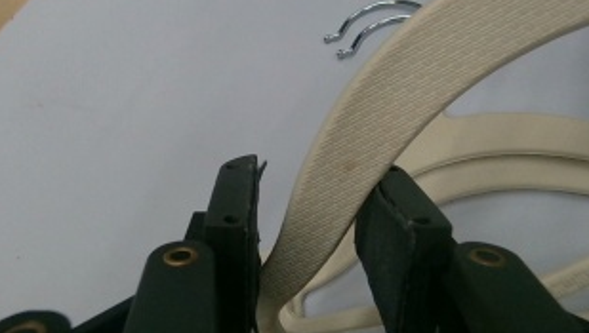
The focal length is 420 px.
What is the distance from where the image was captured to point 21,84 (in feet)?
0.846

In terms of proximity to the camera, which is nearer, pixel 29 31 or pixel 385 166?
pixel 385 166

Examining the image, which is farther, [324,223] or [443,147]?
[443,147]

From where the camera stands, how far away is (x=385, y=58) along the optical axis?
0.239 feet

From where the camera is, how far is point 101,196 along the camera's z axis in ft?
0.659

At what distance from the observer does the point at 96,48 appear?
256 mm

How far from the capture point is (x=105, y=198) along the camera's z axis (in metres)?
0.200

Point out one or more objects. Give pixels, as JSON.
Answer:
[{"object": "hanger", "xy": [395, 99]}]

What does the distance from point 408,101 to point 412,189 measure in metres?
0.021

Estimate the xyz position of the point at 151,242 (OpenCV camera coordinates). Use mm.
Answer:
(-65, 34, 182)

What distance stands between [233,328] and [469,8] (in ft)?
0.234

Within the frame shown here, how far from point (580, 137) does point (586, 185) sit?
1.9 cm

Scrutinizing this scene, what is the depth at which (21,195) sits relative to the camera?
214 mm

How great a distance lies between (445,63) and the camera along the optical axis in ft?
0.236

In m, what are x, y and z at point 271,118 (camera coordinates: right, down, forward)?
(-0.011, -0.023, 0.199)

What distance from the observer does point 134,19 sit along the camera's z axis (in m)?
0.260

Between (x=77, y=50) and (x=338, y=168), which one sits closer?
(x=338, y=168)

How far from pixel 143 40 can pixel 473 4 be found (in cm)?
22.3
